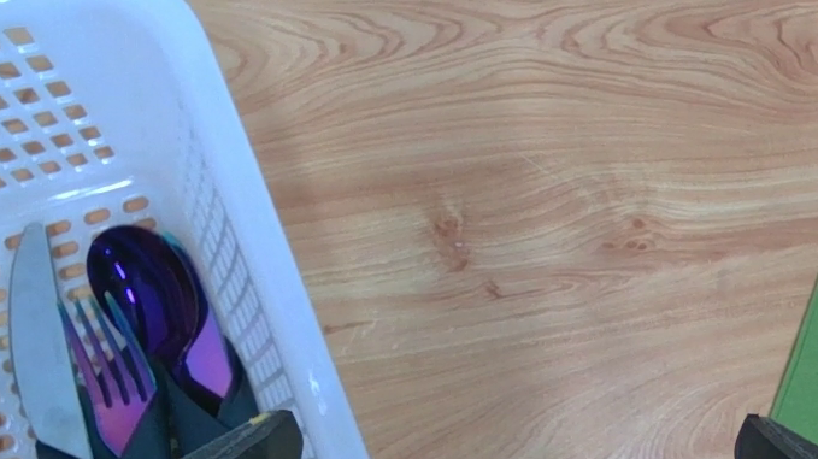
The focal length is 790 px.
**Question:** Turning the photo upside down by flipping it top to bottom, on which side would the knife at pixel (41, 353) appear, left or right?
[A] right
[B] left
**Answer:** [B] left

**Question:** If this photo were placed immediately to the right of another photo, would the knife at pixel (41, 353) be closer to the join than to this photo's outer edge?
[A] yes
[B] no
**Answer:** [A] yes

